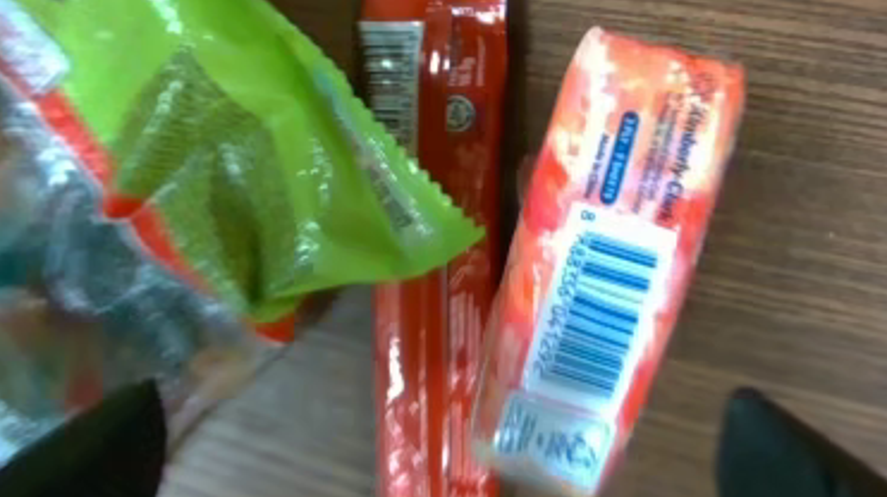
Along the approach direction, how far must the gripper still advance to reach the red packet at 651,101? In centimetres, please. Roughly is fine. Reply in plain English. The approach-axis offset between the TCP and the red packet at 651,101 is 3cm.
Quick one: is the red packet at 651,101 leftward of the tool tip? no
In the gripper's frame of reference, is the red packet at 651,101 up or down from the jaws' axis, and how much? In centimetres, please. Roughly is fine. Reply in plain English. The TCP, moving up or down in the end effector's frame to center on the red packet at 651,101, needs to go 3cm up.
